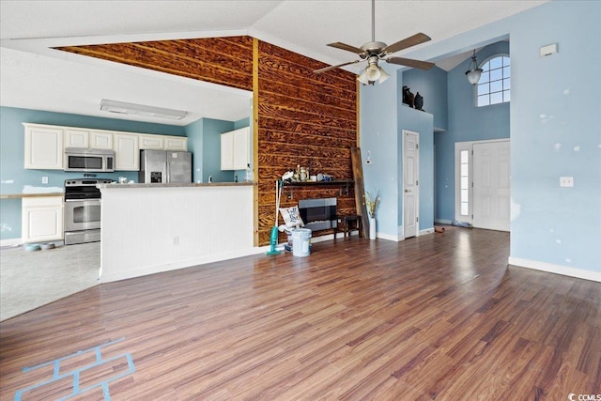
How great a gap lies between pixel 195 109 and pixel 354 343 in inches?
229

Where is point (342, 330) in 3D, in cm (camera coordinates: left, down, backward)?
(-31, 98, -220)

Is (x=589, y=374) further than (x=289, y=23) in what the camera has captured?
No

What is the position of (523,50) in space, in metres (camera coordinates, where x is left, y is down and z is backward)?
(-2.92, -1.97, -3.82)

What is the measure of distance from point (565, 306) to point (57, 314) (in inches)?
176

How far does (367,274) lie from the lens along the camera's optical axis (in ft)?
11.5

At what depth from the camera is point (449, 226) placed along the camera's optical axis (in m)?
7.23

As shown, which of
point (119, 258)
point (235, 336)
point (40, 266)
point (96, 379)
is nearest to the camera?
point (96, 379)

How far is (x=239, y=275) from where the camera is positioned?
3518mm

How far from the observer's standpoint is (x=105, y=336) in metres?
2.14

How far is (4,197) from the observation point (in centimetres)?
520

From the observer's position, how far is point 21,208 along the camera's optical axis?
5723 millimetres

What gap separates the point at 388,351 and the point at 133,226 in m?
3.07

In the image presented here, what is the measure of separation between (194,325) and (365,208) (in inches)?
171

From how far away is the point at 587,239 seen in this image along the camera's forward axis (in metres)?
3.36

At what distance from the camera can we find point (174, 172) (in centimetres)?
715

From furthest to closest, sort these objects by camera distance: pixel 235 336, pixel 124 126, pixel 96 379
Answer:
pixel 124 126
pixel 235 336
pixel 96 379

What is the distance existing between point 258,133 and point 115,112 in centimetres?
354

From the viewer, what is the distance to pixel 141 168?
691cm

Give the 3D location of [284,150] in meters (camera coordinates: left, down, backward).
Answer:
(0.28, -0.83, -4.89)

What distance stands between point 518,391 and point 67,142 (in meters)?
7.77

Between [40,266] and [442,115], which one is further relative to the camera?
[442,115]

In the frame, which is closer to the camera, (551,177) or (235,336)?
(235,336)
